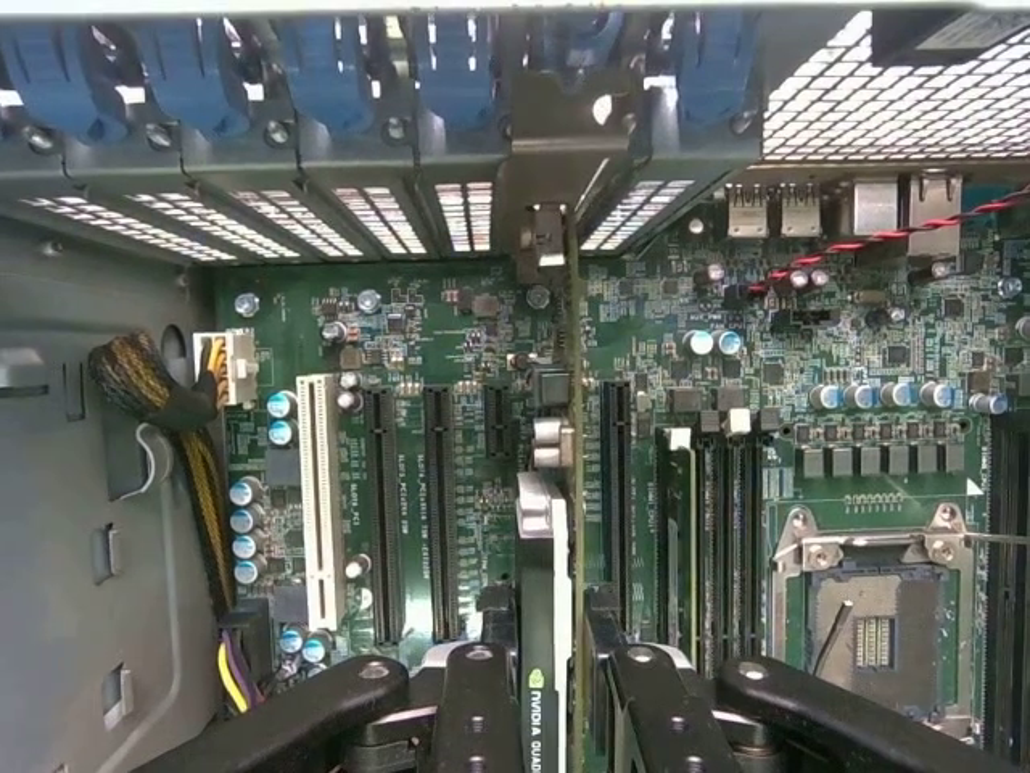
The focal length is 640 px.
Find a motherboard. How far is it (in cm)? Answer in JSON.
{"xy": [789, 458], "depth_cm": 22.8}
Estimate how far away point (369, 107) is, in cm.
10.3
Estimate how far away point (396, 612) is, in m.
0.224
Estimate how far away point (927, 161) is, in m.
0.184
